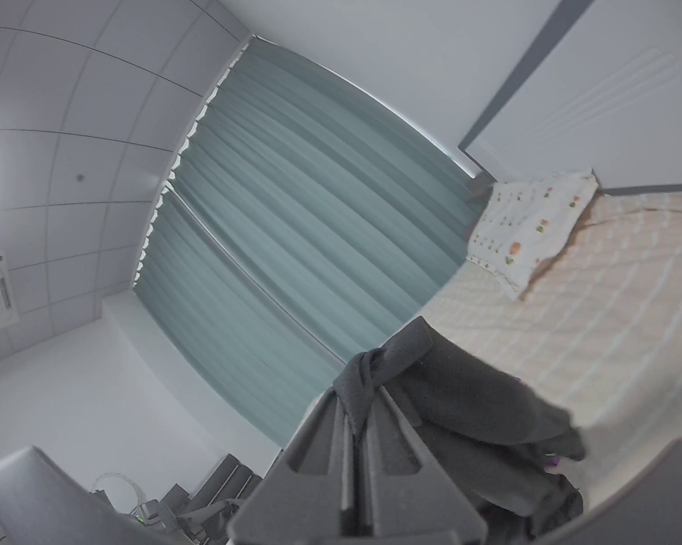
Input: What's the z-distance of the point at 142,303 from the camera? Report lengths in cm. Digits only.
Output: 254.8
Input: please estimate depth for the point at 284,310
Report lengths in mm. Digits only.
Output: 1956
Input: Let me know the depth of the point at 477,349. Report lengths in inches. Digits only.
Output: 24.1
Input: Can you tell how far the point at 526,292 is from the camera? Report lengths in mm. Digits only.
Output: 575
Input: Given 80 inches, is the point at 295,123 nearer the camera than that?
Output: Yes.
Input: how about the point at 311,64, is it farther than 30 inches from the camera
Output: Yes.
